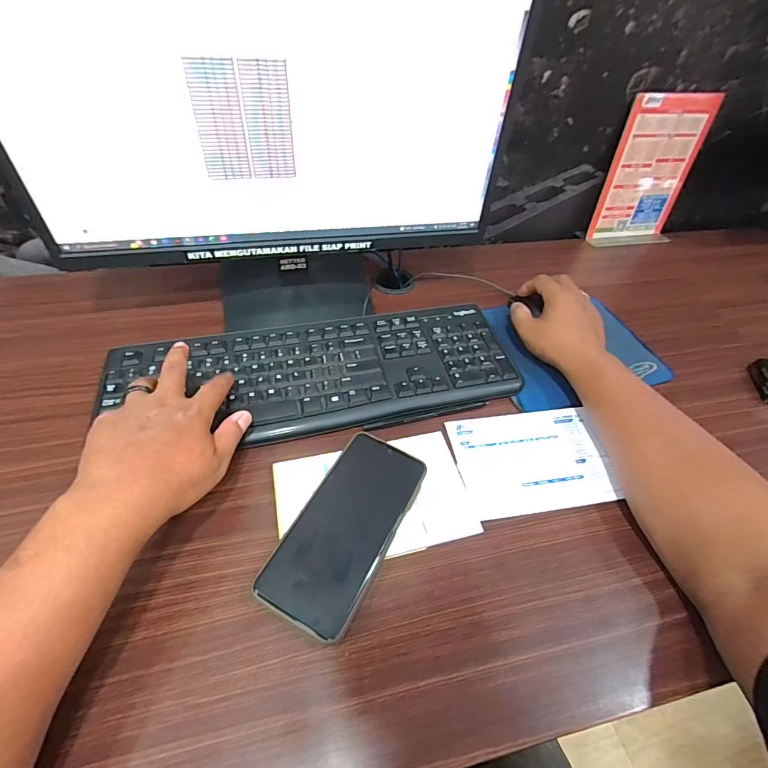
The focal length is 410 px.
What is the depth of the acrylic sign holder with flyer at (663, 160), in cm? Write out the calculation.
Endpoints: (682, 92), (617, 245)
Real size ≈ 27.0 cm
Apparent size = √((682 - 617)² + (245 - 92)²) = 166 px
Distance = focal length × real size / apparent size = 410 × 27.0 / 166 = 66.7 cm
